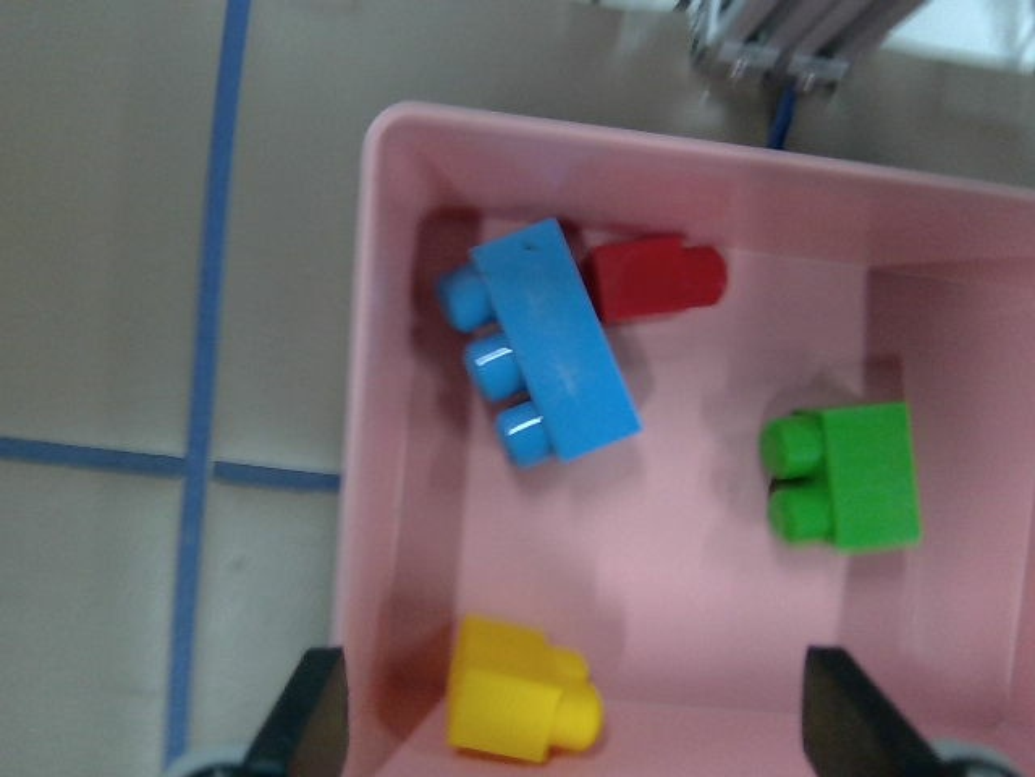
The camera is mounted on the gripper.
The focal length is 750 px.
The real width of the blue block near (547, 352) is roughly 59 mm.
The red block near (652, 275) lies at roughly 339 mm from the camera.
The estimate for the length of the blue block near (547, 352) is 99 mm.
